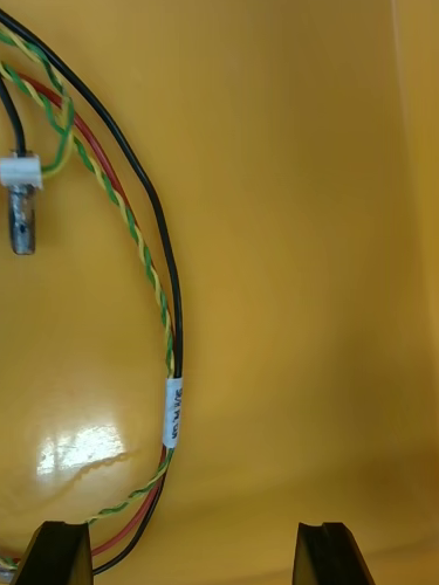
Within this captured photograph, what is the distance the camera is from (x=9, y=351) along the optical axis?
11.9cm

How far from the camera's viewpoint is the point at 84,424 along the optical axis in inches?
5.09

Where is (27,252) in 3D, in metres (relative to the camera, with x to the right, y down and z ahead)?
(-0.043, -0.009, 0.103)

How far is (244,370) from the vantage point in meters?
0.126

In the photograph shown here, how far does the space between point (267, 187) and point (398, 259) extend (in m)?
0.038

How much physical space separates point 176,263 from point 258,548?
0.106m

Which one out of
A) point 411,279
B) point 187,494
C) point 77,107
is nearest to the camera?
point 77,107

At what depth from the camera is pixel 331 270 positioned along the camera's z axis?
0.116 metres

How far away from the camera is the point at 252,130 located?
10.2cm

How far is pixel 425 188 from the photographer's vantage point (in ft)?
0.351

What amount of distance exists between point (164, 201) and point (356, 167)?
0.044 meters

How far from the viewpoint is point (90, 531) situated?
0.482 ft

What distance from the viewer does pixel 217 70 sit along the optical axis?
97 mm

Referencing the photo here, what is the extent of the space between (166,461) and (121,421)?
0.018 m

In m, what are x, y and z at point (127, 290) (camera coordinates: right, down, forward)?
(-0.023, 0.000, 0.114)

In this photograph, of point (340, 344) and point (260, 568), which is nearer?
point (340, 344)

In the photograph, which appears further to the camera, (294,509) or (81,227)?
(294,509)

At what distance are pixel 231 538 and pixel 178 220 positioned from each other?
10.9cm

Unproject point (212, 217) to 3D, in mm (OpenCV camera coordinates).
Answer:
(-2, -18, 109)

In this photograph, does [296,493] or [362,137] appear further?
[296,493]

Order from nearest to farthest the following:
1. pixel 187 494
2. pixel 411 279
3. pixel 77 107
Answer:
1. pixel 77 107
2. pixel 411 279
3. pixel 187 494

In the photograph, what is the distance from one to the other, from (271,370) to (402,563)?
90 mm

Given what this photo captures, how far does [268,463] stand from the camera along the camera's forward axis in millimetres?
140
